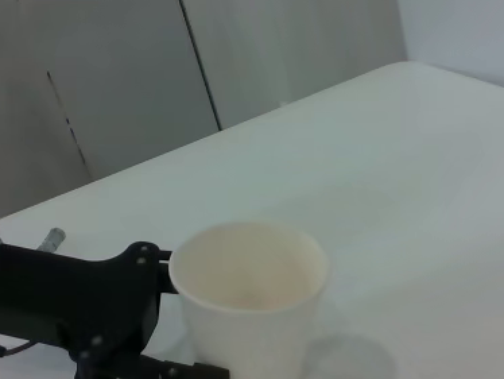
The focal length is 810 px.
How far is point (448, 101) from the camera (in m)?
0.737
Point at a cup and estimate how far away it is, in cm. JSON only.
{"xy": [251, 279], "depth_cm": 44.4}
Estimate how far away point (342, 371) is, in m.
0.443
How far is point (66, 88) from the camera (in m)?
2.271
